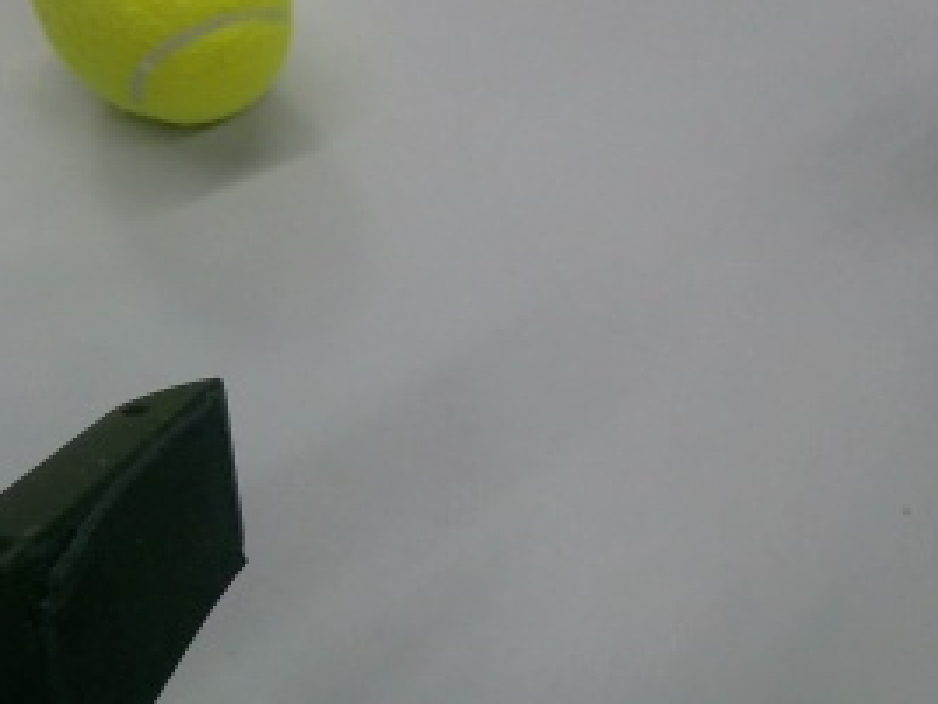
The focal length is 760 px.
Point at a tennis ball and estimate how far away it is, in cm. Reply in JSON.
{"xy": [173, 43], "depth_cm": 18.5}
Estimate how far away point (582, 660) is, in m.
0.186
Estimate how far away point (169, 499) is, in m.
0.077
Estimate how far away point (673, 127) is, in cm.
28.1
